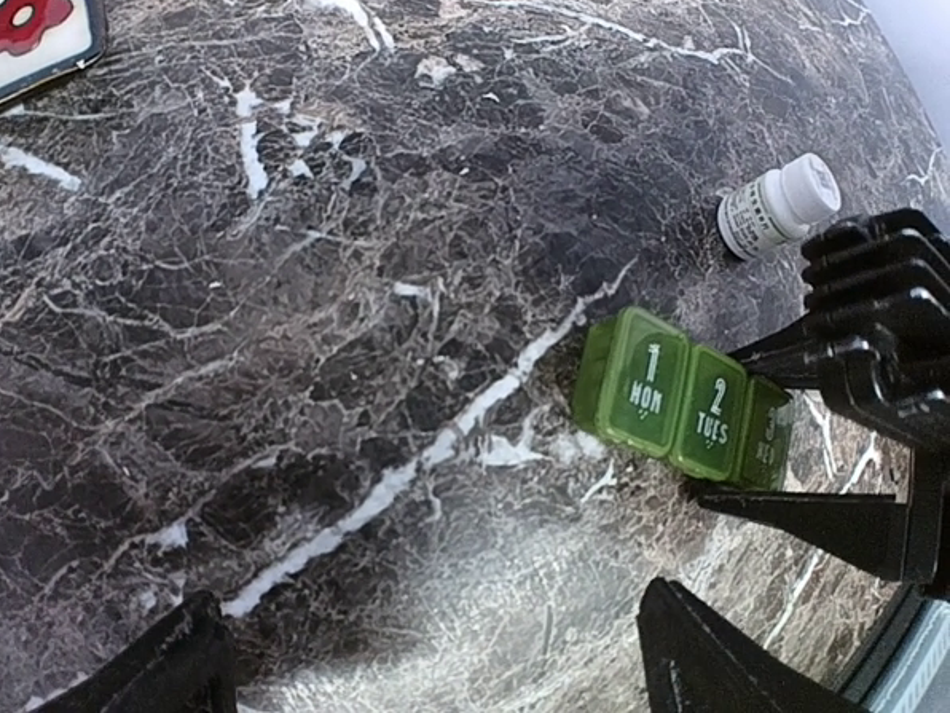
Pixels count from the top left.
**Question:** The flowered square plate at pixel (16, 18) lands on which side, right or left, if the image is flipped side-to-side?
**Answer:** Right.

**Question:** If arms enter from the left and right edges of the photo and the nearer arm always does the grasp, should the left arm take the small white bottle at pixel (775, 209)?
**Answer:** No.

